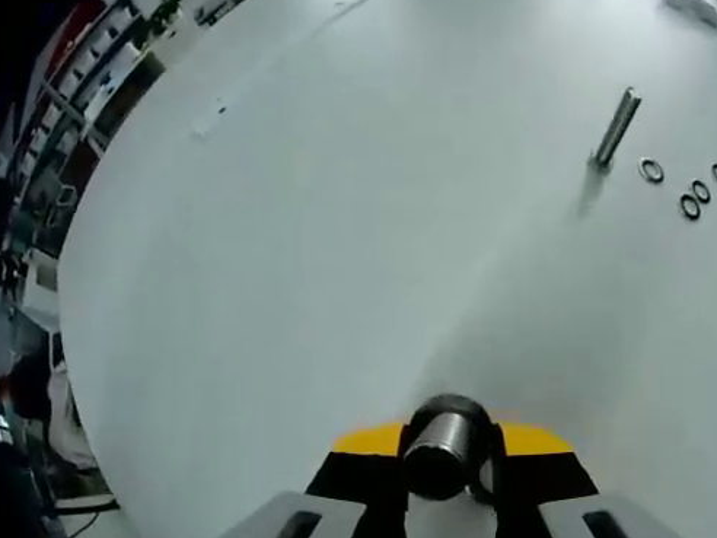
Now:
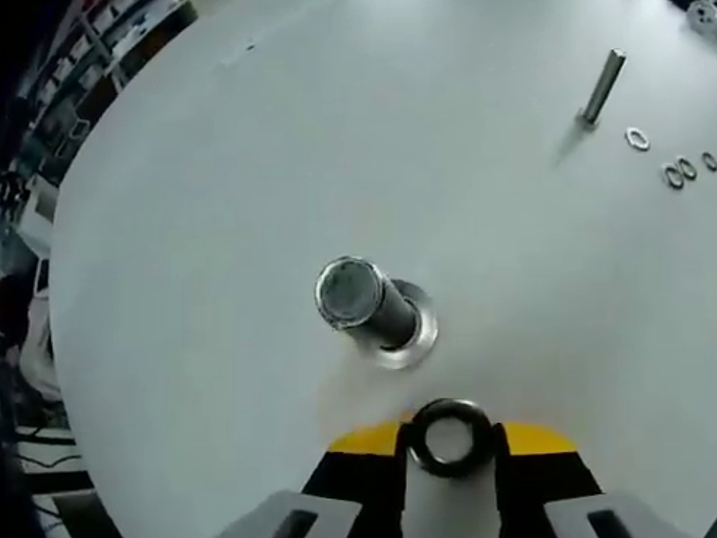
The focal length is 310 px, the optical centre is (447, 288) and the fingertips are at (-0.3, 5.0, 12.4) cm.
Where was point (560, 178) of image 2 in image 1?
[583, 232]
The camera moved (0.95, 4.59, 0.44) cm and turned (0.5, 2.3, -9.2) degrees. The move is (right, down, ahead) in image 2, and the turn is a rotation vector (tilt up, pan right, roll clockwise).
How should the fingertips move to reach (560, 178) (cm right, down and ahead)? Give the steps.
Match in image 1: (583, 232)
Lens distortion: too large to triangulate
Estimated depth ≈ 15.6 cm
Right of the camera ≈ 6.3 cm
Down from the camera ≈ -6.1 cm
From the fingertips = (right, down, depth) - fingertips = (6.3, -6.1, 15.6) - (-0.3, 5.0, 12.4) = (6.6, -11.1, 3.2) cm
Between the fingers? no
